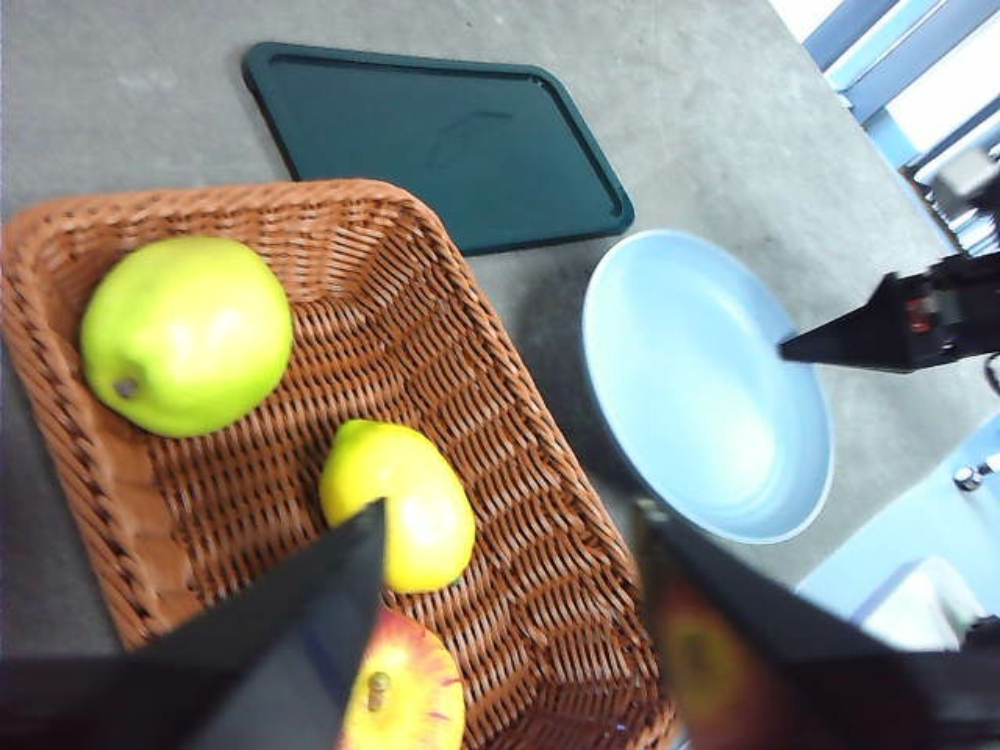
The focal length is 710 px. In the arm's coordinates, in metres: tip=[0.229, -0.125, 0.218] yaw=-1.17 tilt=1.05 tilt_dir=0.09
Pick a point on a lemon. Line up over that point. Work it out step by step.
Lemon: pixel (402, 500)
Going straight down, the gripper lands at: (261, 730)
Offset right in the picture ≈ 0.027 m
Offset up in the picture ≈ 0.076 m
Picture right, in the arm's axes = (cos(yaw), sin(yaw)) = (cos(-1.17), sin(-1.17)) = (0.390, -0.921)
Picture up, in the arm's axes = (-sin(yaw), cos(yaw)) = (0.921, 0.390)
Move = offset right * picture right + offset up * picture up = 0.027 * (0.390, -0.921) + 0.076 * (0.921, 0.390) = (0.081, 0.005) m
New position = tip + move = (0.229, -0.125) + (0.081, 0.005) = (0.310, -0.120) m
Length of the move = sqrt(0.081^2 + 0.005^2) = 0.081 m
Lined up before the move (within 0.02 m)? 0.081 >= 0.02, so no
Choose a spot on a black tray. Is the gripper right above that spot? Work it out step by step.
Black tray: pixel (438, 147)
Going straight down, the gripper lands at: (261, 730)
Offset right in the picture ≈ 0.044 m
Offset up in the picture ≈ 0.363 m
Picture right, in the arm's axes = (cos(yaw), sin(yaw)) = (cos(-1.17), sin(-1.17)) = (0.390, -0.921)
Picture up, in the arm's axes = (-sin(yaw), cos(yaw)) = (0.921, 0.390)
Move = offset right * picture right + offset up * picture up = 0.044 * (0.390, -0.921) + 0.363 * (0.921, 0.390) = (0.351, 0.101) m
New position = tip + move = (0.229, -0.125) + (0.351, 0.101) = (0.580, -0.024) m
Length of the move = sqrt(0.351^2 + 0.101^2) = 0.365 m
Lined up (within 0.02 m)? 0.365 >= 0.02, so no
